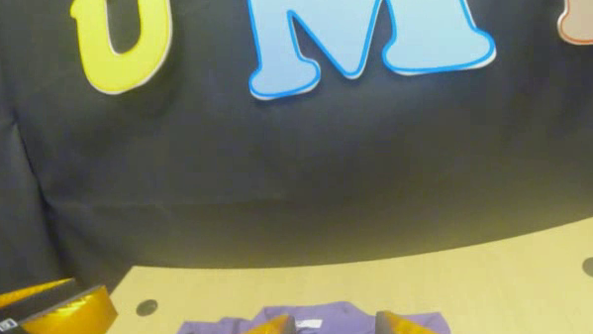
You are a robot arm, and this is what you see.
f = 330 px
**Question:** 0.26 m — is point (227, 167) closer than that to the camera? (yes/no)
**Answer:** No.

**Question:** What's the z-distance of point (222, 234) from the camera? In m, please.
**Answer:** Its depth is about 0.634 m.

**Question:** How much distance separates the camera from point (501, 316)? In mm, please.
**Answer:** Around 347 mm.

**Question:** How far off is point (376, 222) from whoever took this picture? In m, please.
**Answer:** 0.540 m, roughly.

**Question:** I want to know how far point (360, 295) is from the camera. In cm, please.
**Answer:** About 48.7 cm.

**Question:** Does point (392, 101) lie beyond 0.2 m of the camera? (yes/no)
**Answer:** Yes.

